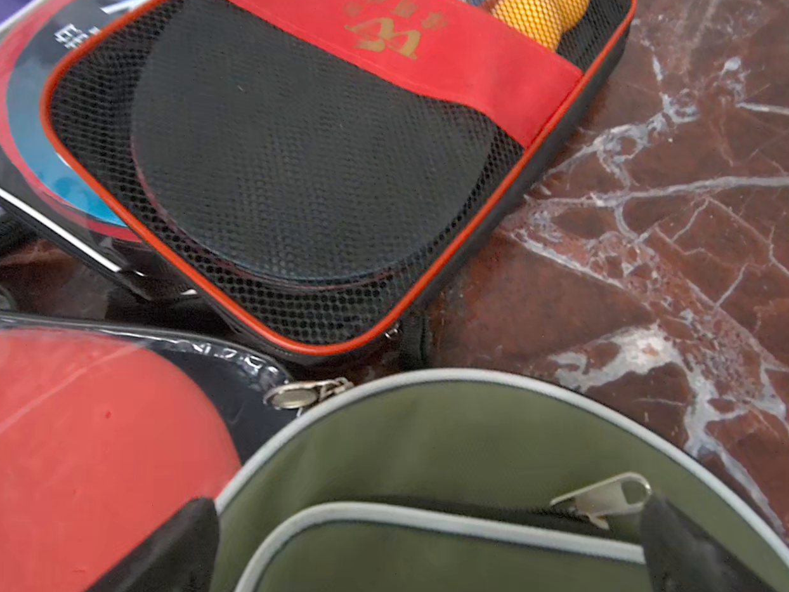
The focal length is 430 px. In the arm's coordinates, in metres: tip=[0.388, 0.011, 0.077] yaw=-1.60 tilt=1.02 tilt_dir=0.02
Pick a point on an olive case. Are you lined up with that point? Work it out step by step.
Olive case: pixel (423, 591)
Going straight down, the gripper lands at: (434, 526)
Offset right in the picture ≈ -0.003 m
Offset up in the picture ≈ -0.014 m
Picture right, in the arm's axes = (cos(yaw), sin(yaw)) = (cos(-1.60), sin(-1.60)) = (-0.029, -1.000)
Picture up, in the arm's axes = (-sin(yaw), cos(yaw)) = (1.000, -0.029)
Move = offset right × picture right + offset up × picture up = -0.003 × (-0.029, -1.000) + (-0.014) × (1.000, -0.029) = (-0.014, 0.003) m
New position = tip + move = (0.388, 0.011) + (-0.014, 0.003) = (0.374, 0.014) m
Distance to move = √((-0.014)² + 0.003²) = 0.014 m
Lined up (within 0.02 m)? 0.014 < 0.02, so yes
